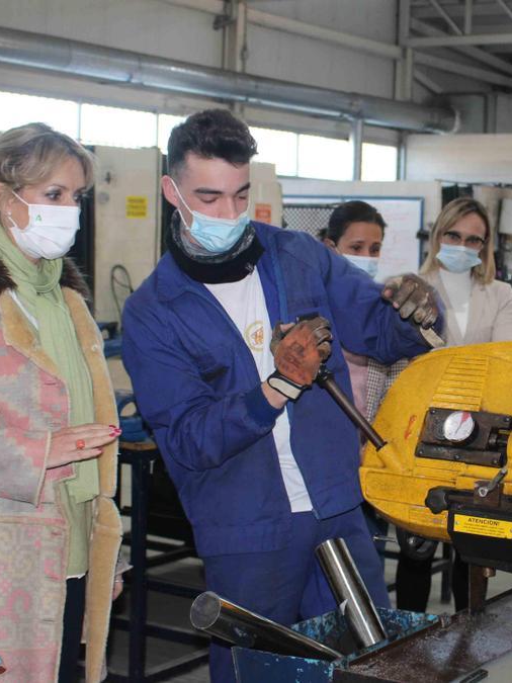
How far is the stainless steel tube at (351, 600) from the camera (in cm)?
169.2
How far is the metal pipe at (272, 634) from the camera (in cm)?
146.5
